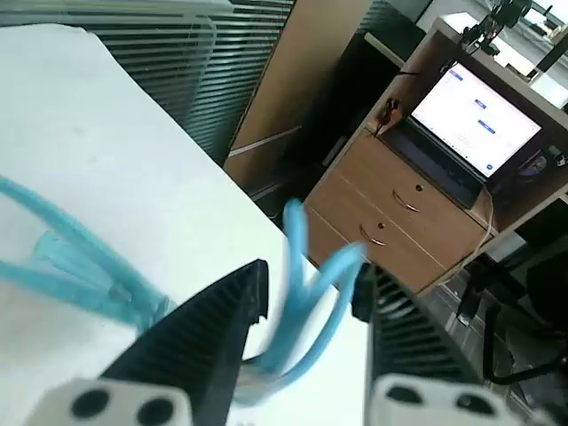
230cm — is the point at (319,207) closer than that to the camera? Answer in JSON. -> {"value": true}
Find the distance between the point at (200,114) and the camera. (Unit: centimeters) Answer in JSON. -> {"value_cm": 126.5}
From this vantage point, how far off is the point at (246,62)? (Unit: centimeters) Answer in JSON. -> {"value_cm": 125.4}
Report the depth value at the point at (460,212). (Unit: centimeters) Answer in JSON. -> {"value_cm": 130.9}
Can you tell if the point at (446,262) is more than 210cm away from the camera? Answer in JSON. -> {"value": false}
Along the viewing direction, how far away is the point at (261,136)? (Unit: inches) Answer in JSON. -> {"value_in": 65.4}
